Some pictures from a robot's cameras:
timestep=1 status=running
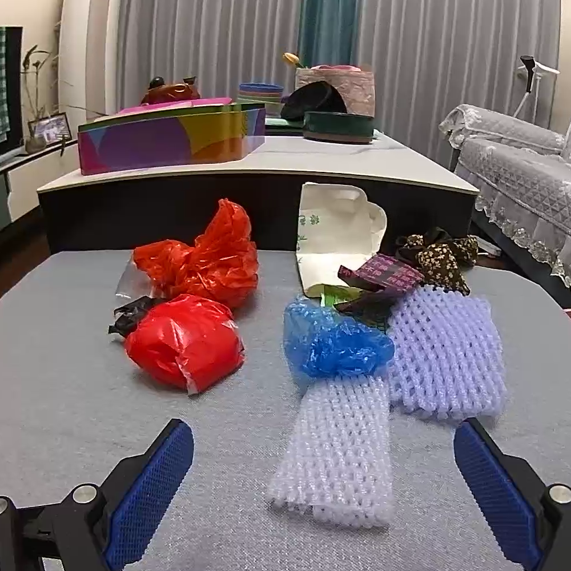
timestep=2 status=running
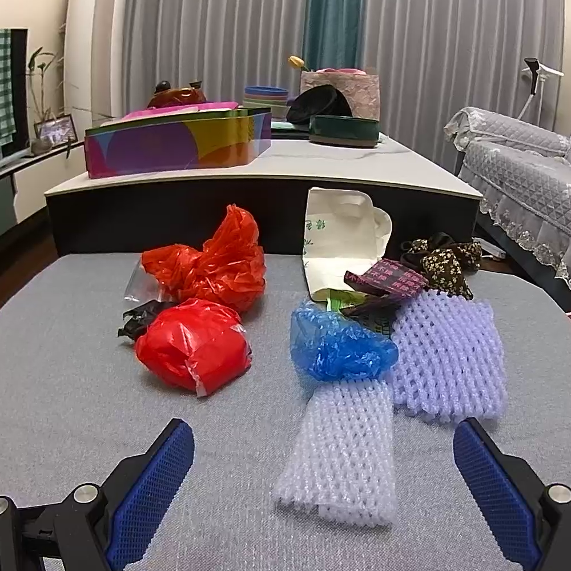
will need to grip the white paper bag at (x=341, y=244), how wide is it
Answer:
Roughly 9.2cm.
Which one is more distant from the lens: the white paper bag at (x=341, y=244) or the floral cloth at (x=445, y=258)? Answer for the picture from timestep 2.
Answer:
The white paper bag.
